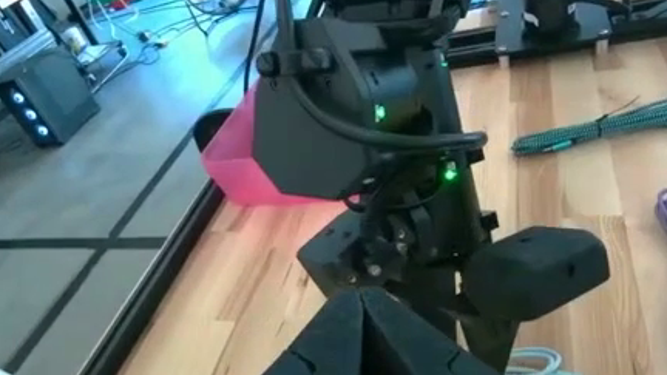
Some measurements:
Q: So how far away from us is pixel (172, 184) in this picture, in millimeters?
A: 2421 millimeters
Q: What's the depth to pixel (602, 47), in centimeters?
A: 59.4 centimeters
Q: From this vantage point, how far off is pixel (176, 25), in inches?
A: 178.7 inches
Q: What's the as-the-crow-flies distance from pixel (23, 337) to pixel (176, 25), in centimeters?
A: 341.8 centimeters
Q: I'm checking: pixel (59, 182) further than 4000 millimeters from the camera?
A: no
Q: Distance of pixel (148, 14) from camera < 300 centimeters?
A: no
